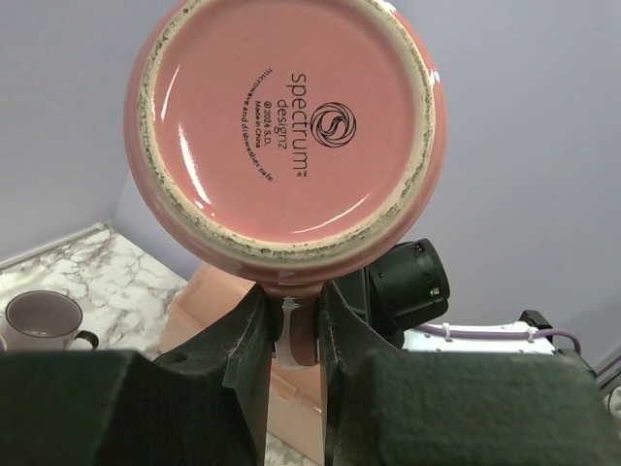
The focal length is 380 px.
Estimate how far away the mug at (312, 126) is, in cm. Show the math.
Real size ~ 8.2 cm
Opposite edges: (179, 242), (416, 37)
Size in the image = sqrt((416 - 179)**2 + (242 - 37)**2) = 313 px
Distance from the camera = focal length * real size / size in the image = 380 * 8.2 / 313 = 10.0 cm
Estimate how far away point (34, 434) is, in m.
0.031
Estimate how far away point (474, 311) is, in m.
0.774
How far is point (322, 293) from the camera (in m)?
0.120
